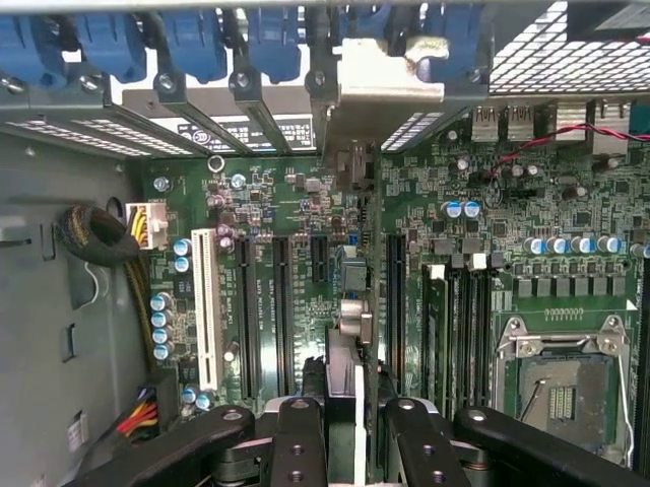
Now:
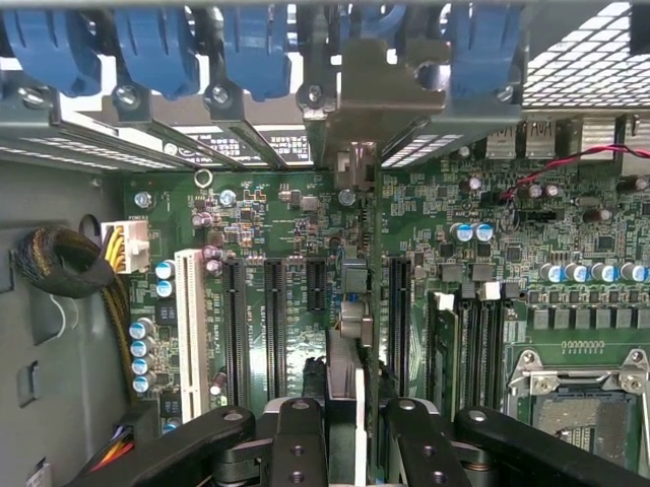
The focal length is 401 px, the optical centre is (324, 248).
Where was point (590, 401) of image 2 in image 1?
[571, 363]
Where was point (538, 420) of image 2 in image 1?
[524, 381]
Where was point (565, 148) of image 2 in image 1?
[543, 131]
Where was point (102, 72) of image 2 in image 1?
[147, 62]
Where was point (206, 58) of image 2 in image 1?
[231, 50]
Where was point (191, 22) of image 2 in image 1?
[220, 21]
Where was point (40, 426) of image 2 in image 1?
[78, 381]
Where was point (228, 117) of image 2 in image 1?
[248, 98]
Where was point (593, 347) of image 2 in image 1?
[573, 314]
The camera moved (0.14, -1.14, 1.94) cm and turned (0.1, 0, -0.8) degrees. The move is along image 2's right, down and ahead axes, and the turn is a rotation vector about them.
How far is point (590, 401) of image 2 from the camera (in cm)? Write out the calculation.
Same point in image 1: (571, 363)
Lens distortion: small
With the camera's turn undone = (571, 363) rotated by (-0.1, 0, 0.8) degrees = (569, 367)
Disparity in y = 367 − 401 = -34 px
Pixels from centre = 367 − 248 = 119 px
Depth = (focal length × move down − pixels from centre × move ahead) / disparity = (401 × (-1.14) − 119 × 1.94) / (-34) = (-457.14 − 230.86) / (-34) = -688 / (-34) = 20.2 cm
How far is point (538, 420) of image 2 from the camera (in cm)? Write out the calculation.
Same point in image 1: (524, 381)
Lens distortion: small
With the camera's turn undone = (524, 381) rotated by (-0.1, 0, 0.8) degrees = (522, 385)
Disparity in y = 385 − 420 = -35 px
Pixels from centre = 385 − 248 = 137 px
Depth = (focal length × move down − pixels from centre × move ahead) / disparity = (401 × (-1.14) − 137 × 1.94) / (-35) = (-457.14 − 265.78) / (-35) = -722.92 / (-35) = 20.7 cm
